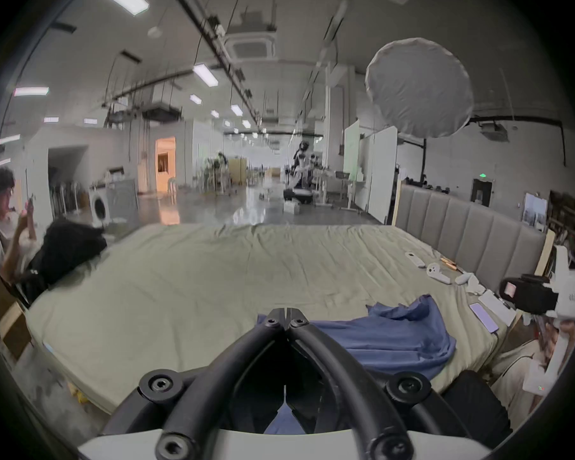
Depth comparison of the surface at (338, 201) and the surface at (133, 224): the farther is the surface at (338, 201).
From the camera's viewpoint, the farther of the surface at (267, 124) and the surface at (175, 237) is the surface at (267, 124).
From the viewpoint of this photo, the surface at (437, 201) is 84 cm away.
